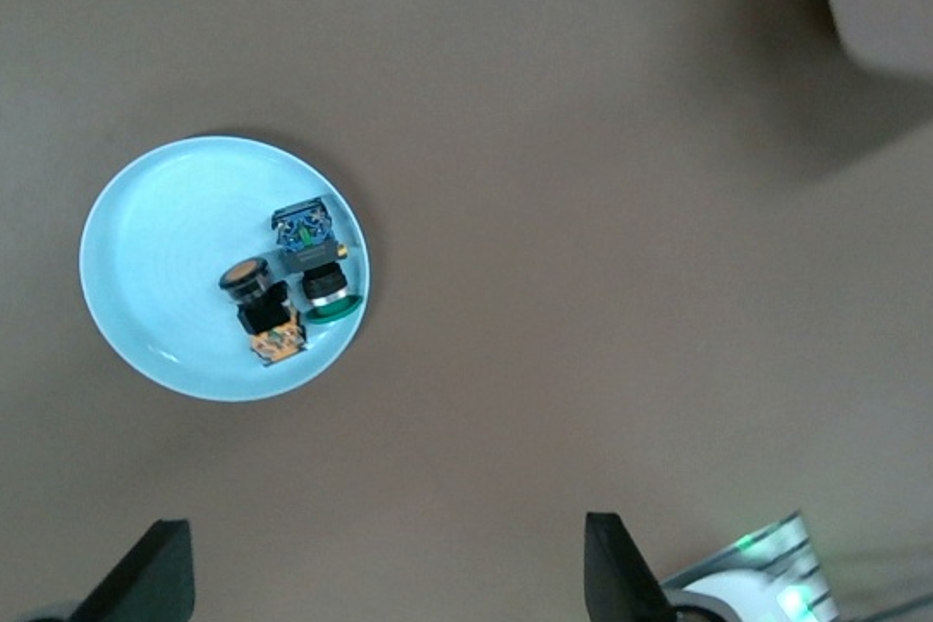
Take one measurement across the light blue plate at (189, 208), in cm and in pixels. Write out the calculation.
Physical size ≈ 18.4 cm
Opposite edges: (224, 138), (224, 401)
Apparent size = 401 − 138 = 263 px
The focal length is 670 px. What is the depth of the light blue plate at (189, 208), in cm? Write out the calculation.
Distance from the camera = focal length × physical size / apparent size = 670 × 18.4 / 263 = 46.9 cm
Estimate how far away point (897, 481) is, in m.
0.609
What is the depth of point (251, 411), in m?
0.496
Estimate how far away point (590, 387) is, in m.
0.529
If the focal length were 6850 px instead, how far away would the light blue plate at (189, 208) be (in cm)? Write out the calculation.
Distance from the camera = focal length × physical size / apparent size = 6850 × 18.4 / 263 = 479.2 cm
